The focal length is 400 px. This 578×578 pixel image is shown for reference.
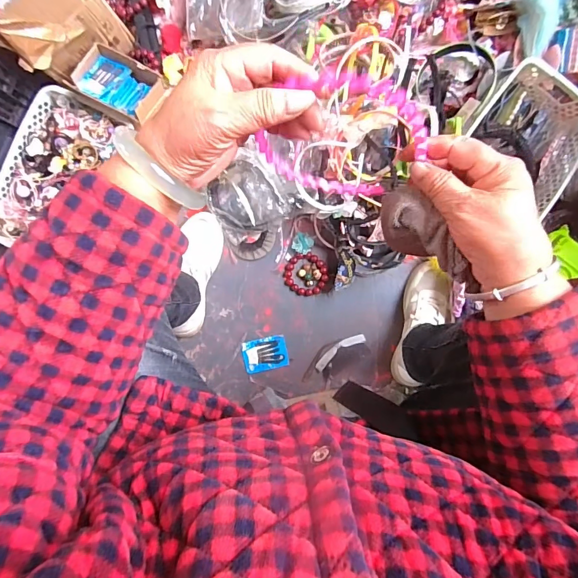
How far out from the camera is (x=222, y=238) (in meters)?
0.79

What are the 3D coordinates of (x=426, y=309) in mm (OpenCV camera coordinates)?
(254, 37, 729)

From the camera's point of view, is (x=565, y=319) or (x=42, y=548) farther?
(x=565, y=319)

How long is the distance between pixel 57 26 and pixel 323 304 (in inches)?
25.10

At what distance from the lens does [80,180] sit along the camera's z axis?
0.25 meters

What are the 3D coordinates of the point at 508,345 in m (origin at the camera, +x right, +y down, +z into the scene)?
(0.150, 0.039, 0.271)

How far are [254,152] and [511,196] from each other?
539mm

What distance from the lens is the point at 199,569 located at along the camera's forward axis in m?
0.18

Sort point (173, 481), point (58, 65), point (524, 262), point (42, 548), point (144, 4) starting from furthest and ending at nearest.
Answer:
point (144, 4) > point (58, 65) > point (524, 262) > point (173, 481) > point (42, 548)

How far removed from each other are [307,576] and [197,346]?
0.66m

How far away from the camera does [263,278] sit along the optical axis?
798 millimetres

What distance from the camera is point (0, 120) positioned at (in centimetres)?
70.6

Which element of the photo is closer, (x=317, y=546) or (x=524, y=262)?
(x=317, y=546)

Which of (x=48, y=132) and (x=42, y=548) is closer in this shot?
(x=42, y=548)

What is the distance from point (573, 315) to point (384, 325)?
1.810ft

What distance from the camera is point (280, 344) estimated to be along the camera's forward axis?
80.2cm

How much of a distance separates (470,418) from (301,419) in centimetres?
17.2

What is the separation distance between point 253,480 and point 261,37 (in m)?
0.73

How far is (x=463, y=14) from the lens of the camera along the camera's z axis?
71.5cm

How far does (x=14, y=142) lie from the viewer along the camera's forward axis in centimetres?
72.5

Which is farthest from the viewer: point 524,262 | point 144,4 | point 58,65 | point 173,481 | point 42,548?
point 144,4

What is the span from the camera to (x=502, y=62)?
70.7cm

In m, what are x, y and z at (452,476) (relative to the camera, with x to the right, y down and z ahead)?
(0.107, 0.124, 0.260)
